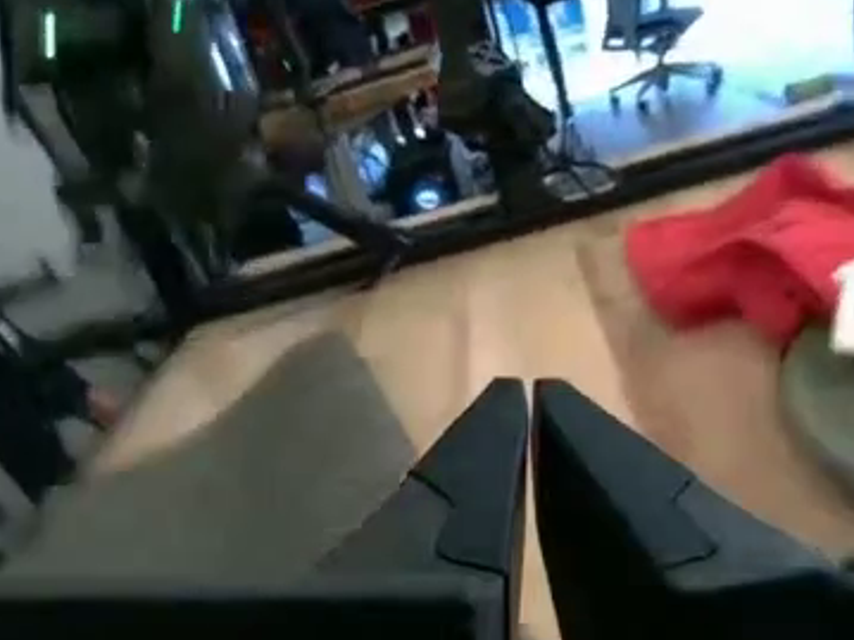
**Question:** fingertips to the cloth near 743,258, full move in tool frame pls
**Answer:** Right 5.9 in, down 3.5 in, forward 13.6 in.

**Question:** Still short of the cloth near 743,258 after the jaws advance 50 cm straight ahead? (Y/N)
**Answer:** N.

